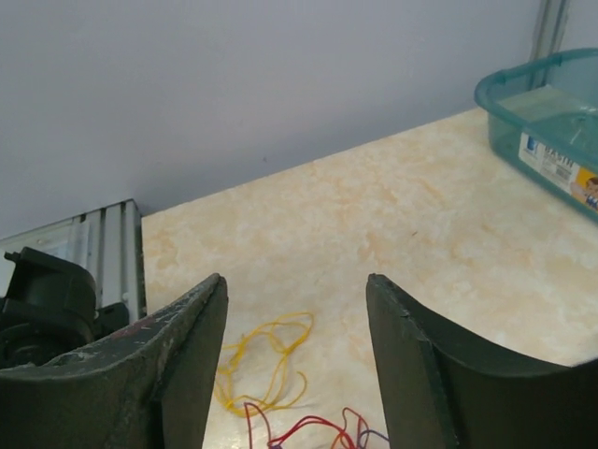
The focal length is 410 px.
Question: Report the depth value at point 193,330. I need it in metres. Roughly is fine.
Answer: 0.10

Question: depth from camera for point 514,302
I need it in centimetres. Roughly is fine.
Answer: 38

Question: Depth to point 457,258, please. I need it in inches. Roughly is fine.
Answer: 17

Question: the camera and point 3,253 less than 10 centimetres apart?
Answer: no

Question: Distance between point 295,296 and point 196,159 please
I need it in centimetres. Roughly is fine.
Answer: 29

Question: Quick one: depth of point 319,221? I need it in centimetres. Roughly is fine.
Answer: 52

